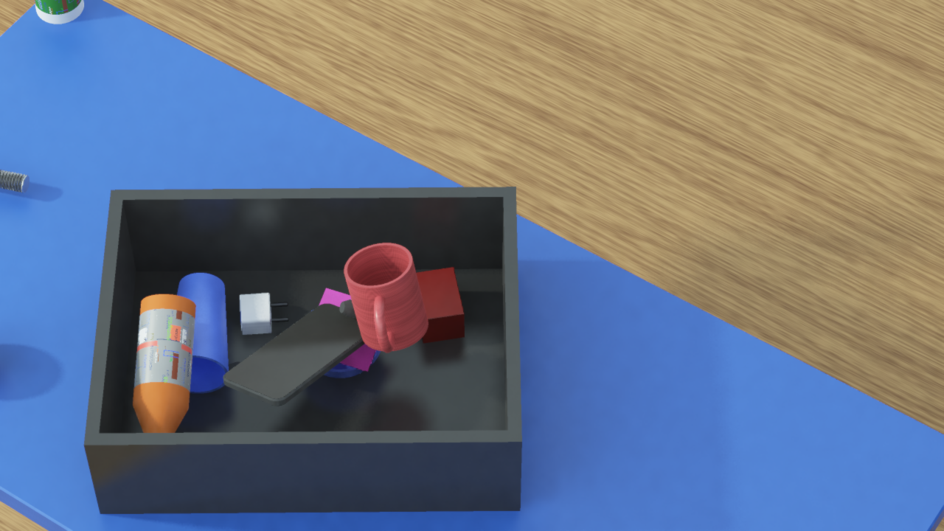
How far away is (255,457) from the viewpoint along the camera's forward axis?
224.4 cm

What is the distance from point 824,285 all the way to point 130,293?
1206mm

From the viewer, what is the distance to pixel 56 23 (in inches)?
106.46

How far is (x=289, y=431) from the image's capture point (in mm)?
2374

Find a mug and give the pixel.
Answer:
[386, 296]

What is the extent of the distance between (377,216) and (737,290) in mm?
1016

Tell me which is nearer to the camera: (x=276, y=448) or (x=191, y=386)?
(x=276, y=448)

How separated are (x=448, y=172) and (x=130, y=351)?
1090 mm

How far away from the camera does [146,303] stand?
2.325 m

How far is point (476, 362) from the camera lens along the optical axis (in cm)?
242.3

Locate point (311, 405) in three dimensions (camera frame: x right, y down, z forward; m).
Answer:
(-0.157, 0.137, 2.392)

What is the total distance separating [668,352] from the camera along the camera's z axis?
2.433m

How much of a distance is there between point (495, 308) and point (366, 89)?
1141 mm

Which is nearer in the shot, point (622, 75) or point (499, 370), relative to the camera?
point (499, 370)

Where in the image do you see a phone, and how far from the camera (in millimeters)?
(297, 356), 2322 millimeters

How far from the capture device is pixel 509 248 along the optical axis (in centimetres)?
236.1

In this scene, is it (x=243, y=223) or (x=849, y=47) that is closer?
(x=243, y=223)

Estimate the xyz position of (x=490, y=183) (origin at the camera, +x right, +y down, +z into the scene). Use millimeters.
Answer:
(27, -116, 3443)

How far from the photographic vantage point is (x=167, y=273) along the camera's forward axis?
8.171 feet
